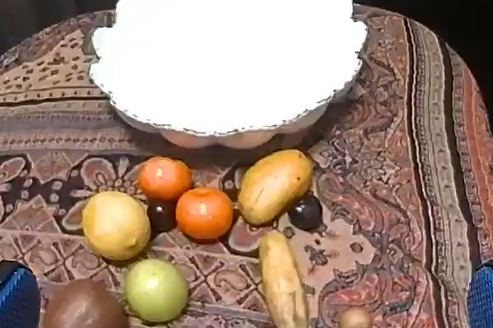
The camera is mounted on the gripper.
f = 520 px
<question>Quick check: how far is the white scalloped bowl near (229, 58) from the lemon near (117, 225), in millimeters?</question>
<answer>263 mm</answer>
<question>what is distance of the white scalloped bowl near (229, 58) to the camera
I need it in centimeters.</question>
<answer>59.5 cm</answer>
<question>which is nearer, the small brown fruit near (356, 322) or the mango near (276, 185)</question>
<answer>The small brown fruit</answer>
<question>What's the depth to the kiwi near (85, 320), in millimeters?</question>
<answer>335 mm</answer>
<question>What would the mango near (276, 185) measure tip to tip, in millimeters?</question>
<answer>76 mm</answer>
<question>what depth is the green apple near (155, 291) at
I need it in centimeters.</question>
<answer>35.9 cm</answer>
